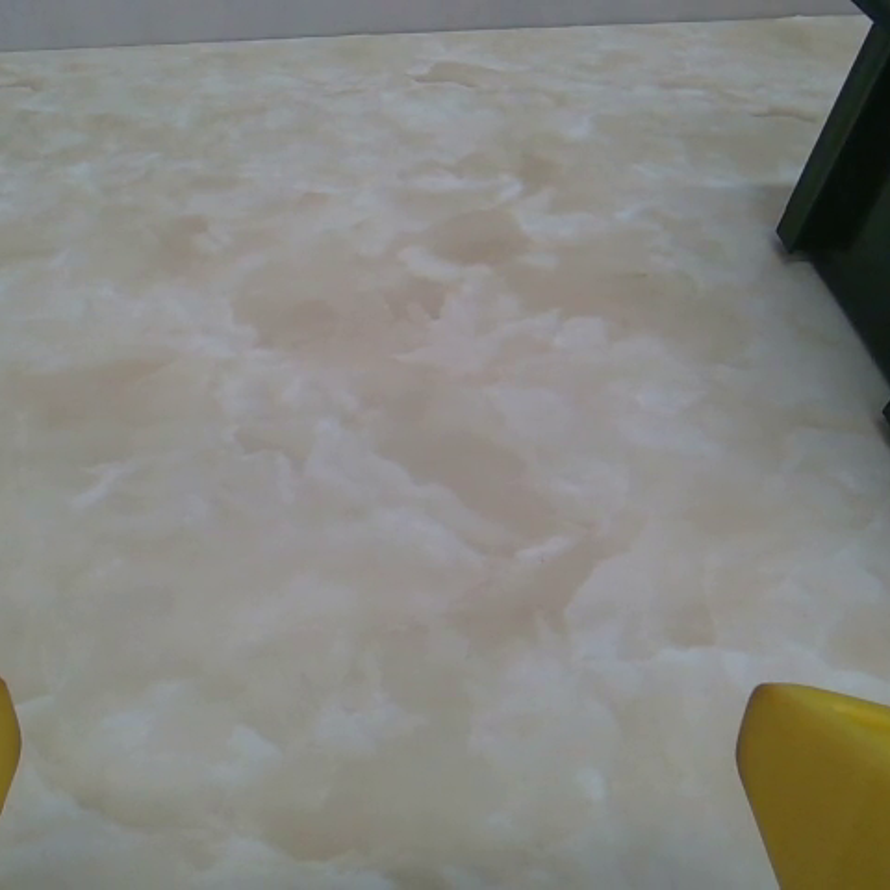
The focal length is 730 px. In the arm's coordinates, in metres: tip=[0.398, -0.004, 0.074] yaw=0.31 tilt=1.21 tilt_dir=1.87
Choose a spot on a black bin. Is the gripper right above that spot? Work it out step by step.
Black bin: pixel (883, 204)
Where the gripper would land: (369, 849)
Offset right in the picture ≈ 0.155 m
Offset up in the picture ≈ 0.165 m
Picture right, in the arm's axes = (cos(yaw), sin(yaw)) = (cos(0.31), sin(0.31)) = (0.952, 0.305)
Picture up, in the arm's axes = (-sin(yaw), cos(yaw)) = (-0.305, 0.952)
Move = offset right × picture right + offset up × picture up = 0.155 × (0.952, 0.305) + 0.165 × (-0.305, 0.952) = (0.097, 0.204) m
New position = tip + move = (0.398, -0.004) + (0.097, 0.204) = (0.495, 0.200) m
Distance to move = √(0.097² + 0.204²) = 0.226 m
Lined up (within 0.02 m)? 0.226 ≥ 0.02, so no
